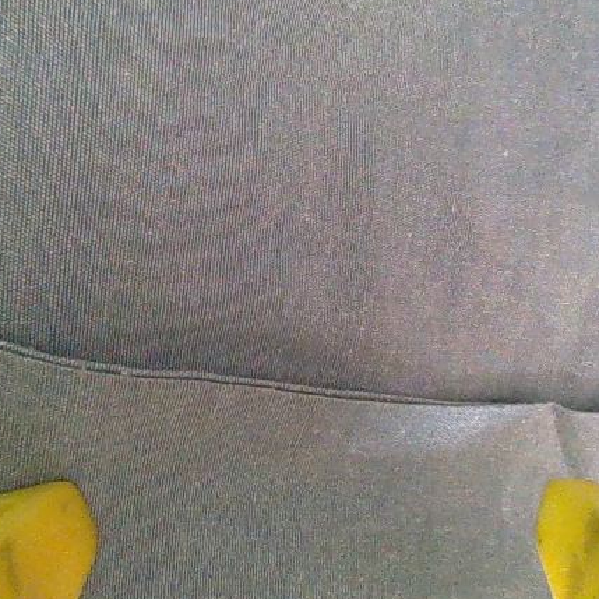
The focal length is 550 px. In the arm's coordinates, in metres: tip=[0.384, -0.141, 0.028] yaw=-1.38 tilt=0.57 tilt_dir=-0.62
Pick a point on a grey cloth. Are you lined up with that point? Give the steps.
Grey cloth: at (261, 511)
Spot straight below the gripper: (278, 487)
Offset right in the image ≈ -0.003 m
Offset up in the image ≈ -0.005 m
Image right, in the arm's axes = (cos(yaw), sin(yaw)) = (cos(-1.38), sin(-1.38)) = (0.190, -0.982)
Image up, in the arm's axes = (-sin(yaw), cos(yaw)) = (0.982, 0.190)
Move = offset right × image right + offset up × image up = -0.003 × (0.190, -0.982) + (-0.005) × (0.982, 0.190) = (-0.005, 0.002) m
Target = tip + move = (0.384, -0.141) + (-0.005, 0.002) = (0.379, -0.139) m
Distance to move = √((-0.005)² + 0.002²) = 0.005 m
Lined up (within 0.02 m)? 0.005 < 0.02, so yes
